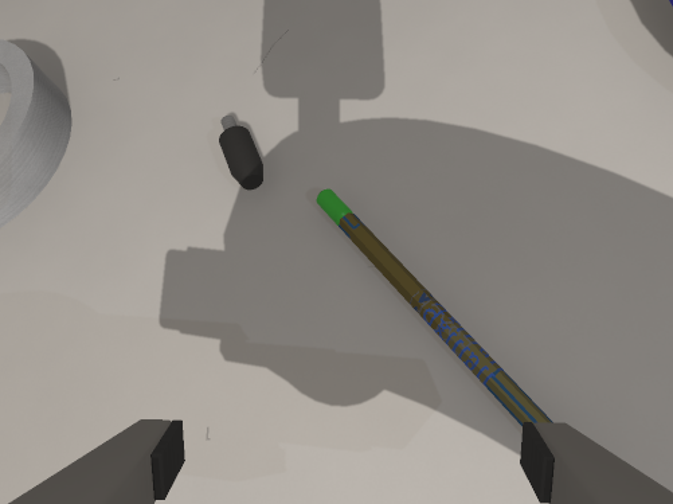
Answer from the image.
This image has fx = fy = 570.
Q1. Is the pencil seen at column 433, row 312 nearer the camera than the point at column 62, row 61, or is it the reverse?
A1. the pencil seen at column 433, row 312

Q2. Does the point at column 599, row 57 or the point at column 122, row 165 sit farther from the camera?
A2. the point at column 122, row 165

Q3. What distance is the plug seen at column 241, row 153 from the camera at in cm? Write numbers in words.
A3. twenty-one centimetres

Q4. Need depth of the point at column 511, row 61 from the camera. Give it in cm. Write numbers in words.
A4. twenty-one centimetres

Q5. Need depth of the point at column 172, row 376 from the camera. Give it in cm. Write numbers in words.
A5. nineteen centimetres

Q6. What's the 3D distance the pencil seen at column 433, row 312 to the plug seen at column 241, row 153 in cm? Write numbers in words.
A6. nine centimetres

